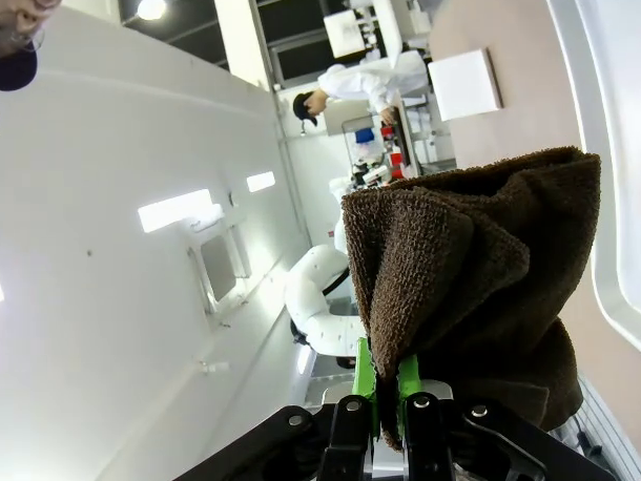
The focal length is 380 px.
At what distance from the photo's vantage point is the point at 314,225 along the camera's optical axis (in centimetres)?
537.9

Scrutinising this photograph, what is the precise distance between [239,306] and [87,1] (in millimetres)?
4088

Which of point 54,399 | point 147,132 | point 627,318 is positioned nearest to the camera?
point 627,318

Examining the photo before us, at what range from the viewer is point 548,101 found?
0.389 metres

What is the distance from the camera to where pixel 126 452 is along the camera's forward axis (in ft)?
5.456

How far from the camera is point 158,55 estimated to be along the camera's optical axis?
2696 millimetres

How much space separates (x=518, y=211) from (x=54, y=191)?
2066 mm

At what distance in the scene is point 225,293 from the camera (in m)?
3.125

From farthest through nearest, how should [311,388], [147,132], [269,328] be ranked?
[311,388]
[269,328]
[147,132]

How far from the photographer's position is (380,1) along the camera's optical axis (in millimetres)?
1664

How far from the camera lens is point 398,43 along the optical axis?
5.179 ft

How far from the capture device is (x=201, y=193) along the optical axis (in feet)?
10.072

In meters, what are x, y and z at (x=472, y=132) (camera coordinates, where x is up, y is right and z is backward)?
(0.237, 0.334, -0.778)

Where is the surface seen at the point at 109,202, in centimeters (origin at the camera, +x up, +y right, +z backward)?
(23.0, -123.0, -200.9)

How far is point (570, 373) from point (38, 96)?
88.48 inches

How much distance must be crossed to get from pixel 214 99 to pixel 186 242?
167.4 centimetres

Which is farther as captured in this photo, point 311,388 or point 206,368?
point 311,388

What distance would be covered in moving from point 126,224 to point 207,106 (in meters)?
1.779

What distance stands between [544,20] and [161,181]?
8.629 feet

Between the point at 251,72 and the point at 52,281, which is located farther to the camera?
the point at 251,72

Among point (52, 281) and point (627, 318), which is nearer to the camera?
point (627, 318)

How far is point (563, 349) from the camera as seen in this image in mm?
129

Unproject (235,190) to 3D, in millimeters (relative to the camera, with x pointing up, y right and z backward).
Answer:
(499, -839, -3733)
